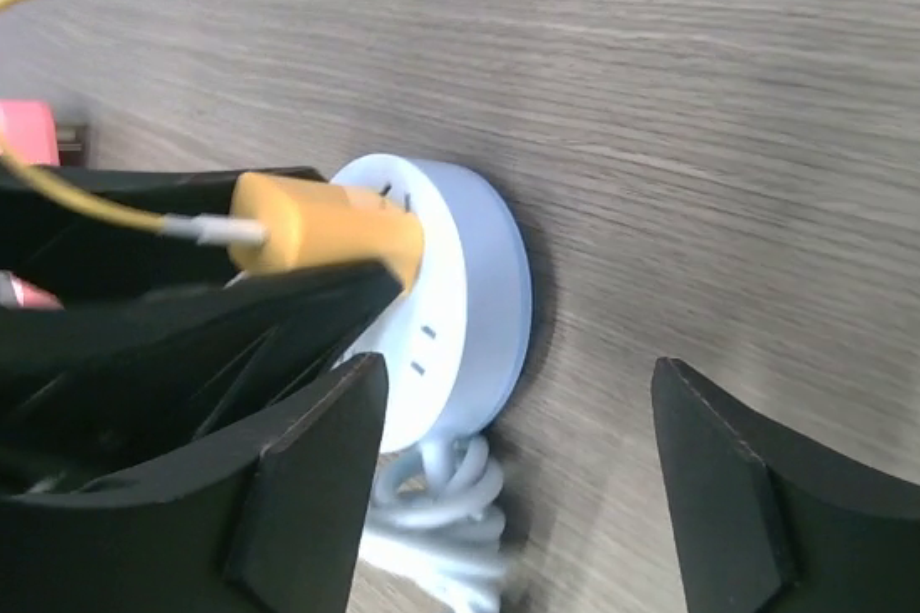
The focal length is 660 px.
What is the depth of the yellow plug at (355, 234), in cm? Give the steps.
Real span ≈ 4.5 cm
Endpoints: (261, 224), (423, 242)
Apparent span = √((423 − 261)² + (242 − 224)²) = 163 px
Depth = focal length × real span ÷ apparent span = 660 × 4.5 ÷ 163 = 18.2 cm
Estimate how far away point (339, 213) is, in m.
0.181
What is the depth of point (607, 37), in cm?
20.1
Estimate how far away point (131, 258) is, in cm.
18.8
